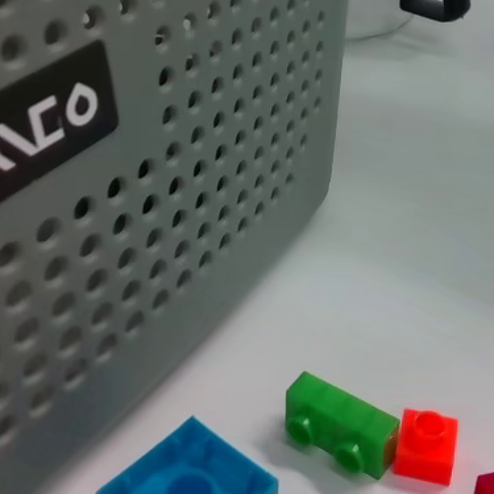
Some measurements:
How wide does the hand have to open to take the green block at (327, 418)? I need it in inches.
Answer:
0.7
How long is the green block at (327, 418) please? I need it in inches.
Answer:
1.3
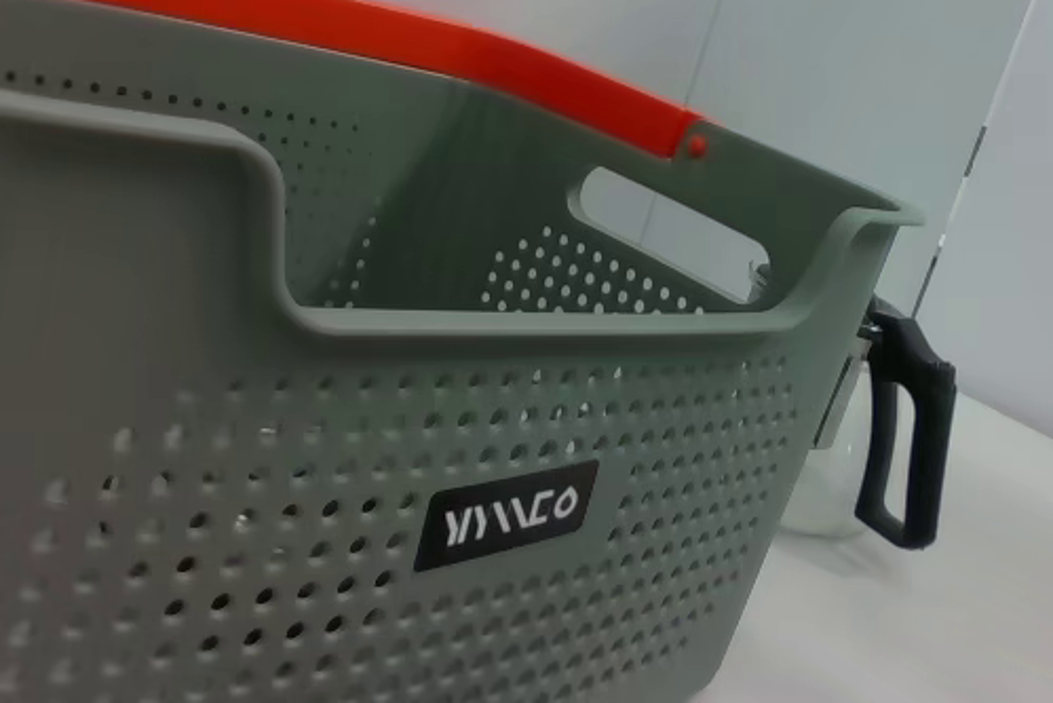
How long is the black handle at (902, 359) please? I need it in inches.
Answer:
4.3
